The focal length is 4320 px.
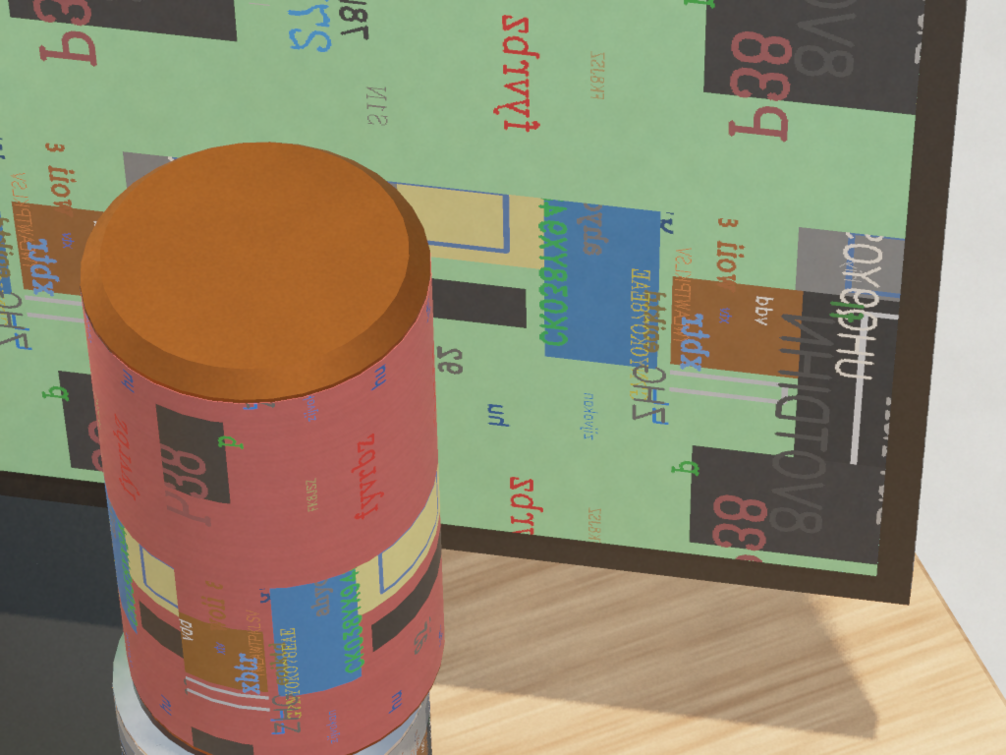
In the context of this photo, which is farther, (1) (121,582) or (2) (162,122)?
(2) (162,122)

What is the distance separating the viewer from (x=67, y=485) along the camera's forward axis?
1.129 meters

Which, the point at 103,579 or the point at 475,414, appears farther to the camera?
the point at 103,579

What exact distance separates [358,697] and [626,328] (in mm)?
205

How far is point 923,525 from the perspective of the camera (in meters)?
2.343

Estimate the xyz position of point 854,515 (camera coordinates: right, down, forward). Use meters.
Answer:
(0.088, 0.035, 1.085)

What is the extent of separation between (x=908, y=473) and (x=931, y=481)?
130.0 cm

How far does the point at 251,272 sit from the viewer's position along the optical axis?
2.644ft

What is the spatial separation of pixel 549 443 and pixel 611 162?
104 millimetres

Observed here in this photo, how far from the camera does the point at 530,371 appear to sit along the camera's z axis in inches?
41.88

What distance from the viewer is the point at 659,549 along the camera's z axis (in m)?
1.107

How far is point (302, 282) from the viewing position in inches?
31.65

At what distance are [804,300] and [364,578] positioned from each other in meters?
0.221

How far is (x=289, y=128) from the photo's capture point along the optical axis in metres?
1.013

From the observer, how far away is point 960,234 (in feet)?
8.151

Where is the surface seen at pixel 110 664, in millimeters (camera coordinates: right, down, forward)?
(-107, 78, 1179)

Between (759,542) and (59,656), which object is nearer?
(759,542)
